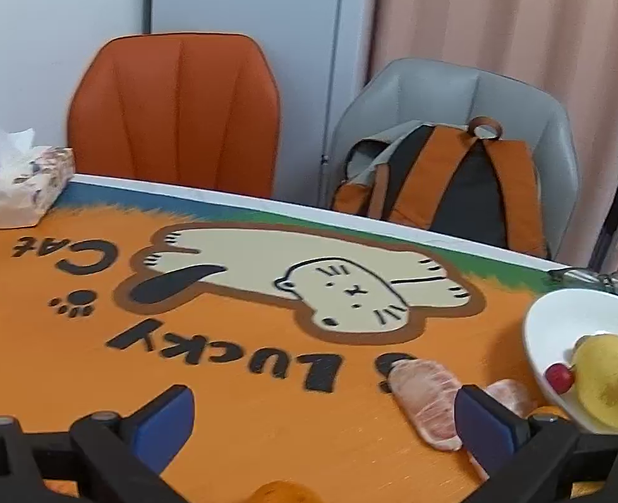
(1) Taking depth into account, what's the distance between point (x=76, y=101) and point (x=573, y=2) (cm)? Round it.
Solution: about 146 centimetres
(2) For the log: distance between point (x=292, y=251) and point (x=160, y=333) (cm)? Round it.
Solution: about 17 centimetres
(3) Give me the range from the camera to point (x=160, y=333). I need it in cm. Round it.
Solution: about 36 centimetres
(4) what is distance of point (x=292, y=251) to the camera
I need it in cm. Round it.
Solution: about 48 centimetres
